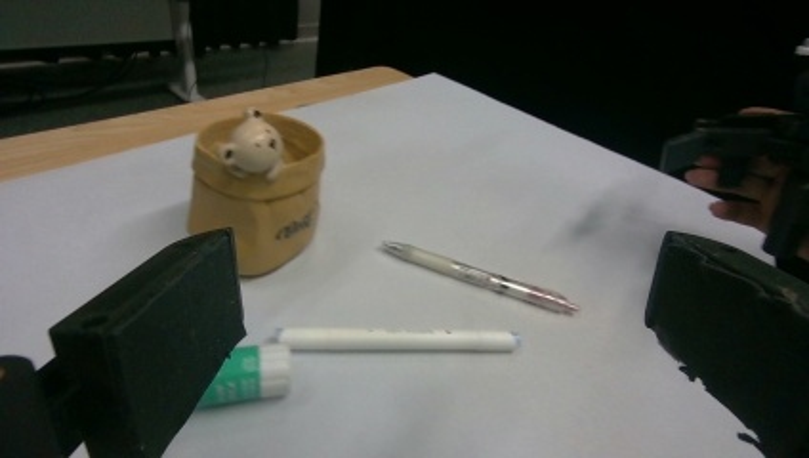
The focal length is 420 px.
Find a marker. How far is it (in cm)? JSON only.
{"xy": [310, 338], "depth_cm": 22.7}
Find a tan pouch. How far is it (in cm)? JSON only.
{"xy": [268, 210], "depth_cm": 23.7}
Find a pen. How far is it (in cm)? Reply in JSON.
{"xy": [542, 298], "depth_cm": 29.9}
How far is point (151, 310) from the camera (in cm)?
6.1
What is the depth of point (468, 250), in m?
0.333
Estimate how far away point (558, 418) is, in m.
0.231
